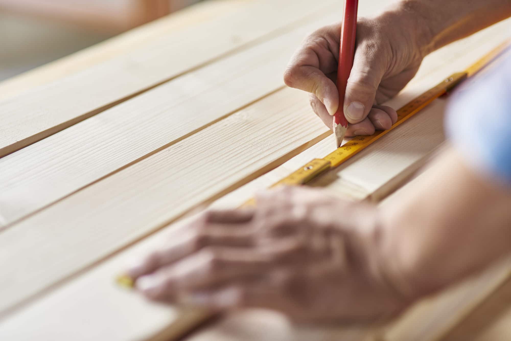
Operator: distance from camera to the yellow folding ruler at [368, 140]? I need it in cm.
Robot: 73.2 centimeters
